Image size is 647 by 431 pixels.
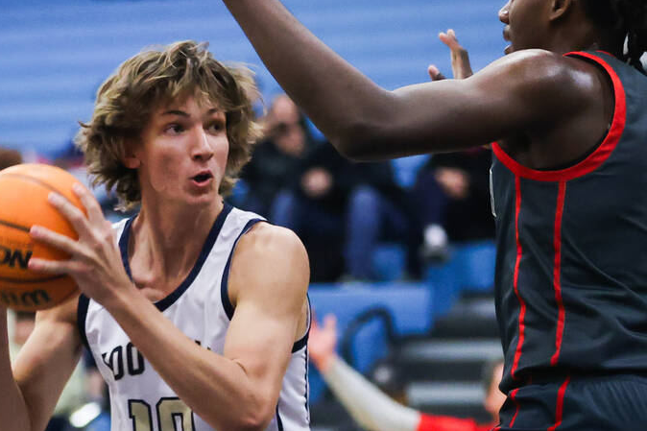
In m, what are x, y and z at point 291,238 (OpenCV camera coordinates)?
(-0.07, 0.05, 3.21)

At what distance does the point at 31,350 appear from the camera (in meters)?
3.35

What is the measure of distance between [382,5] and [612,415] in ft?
33.6

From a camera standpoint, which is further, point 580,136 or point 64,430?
point 64,430

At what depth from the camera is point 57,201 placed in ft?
8.64

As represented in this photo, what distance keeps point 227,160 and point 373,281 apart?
17.6 ft

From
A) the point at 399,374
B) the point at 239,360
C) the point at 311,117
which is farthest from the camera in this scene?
the point at 399,374

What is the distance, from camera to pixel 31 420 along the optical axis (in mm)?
3326

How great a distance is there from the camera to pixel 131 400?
3.23 m

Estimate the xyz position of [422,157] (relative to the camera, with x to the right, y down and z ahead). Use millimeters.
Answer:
(679, -394, 10044)

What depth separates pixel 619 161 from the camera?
8.71ft

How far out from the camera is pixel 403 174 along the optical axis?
10.2 m

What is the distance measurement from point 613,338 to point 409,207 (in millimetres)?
5982

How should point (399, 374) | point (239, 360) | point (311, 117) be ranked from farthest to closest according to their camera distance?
point (399, 374) > point (239, 360) > point (311, 117)

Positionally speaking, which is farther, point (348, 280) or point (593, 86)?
point (348, 280)

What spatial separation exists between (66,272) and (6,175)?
0.35m

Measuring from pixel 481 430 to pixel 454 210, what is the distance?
3173mm

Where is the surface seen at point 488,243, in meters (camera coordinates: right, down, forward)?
(1.00, 0.17, 8.95)

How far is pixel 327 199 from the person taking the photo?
8.77 metres

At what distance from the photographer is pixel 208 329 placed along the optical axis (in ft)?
10.5

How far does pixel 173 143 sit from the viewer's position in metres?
3.24

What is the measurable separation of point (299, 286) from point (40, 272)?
616 millimetres
